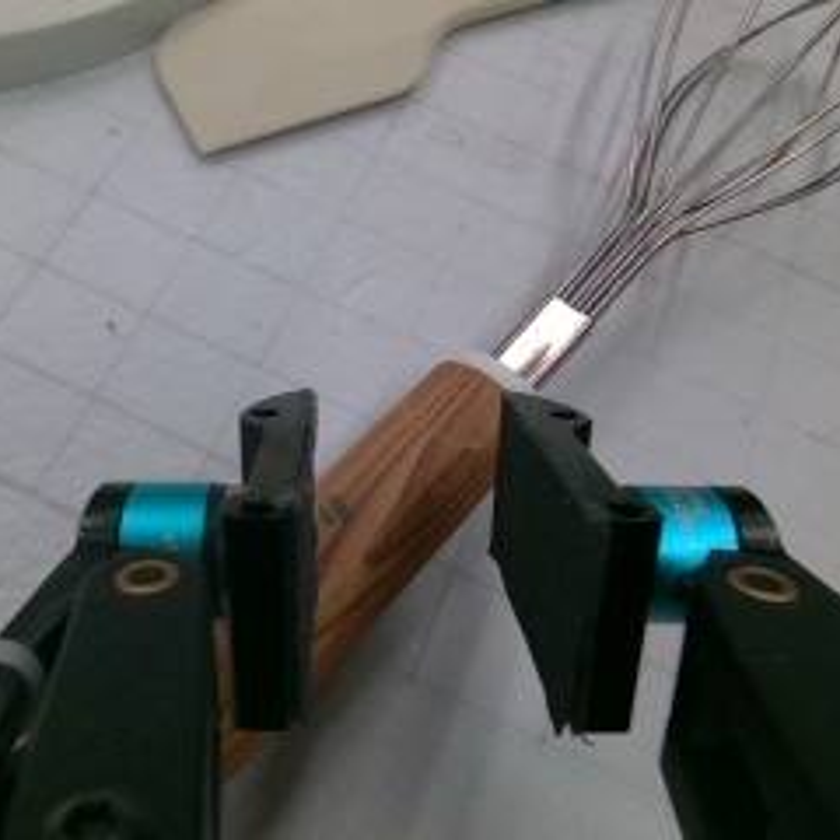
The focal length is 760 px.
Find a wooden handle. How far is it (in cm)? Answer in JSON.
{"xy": [400, 488], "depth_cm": 10.6}
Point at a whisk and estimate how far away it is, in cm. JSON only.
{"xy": [701, 183], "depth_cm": 17.7}
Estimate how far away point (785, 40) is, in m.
0.20
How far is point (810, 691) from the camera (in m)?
0.06
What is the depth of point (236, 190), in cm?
15.9
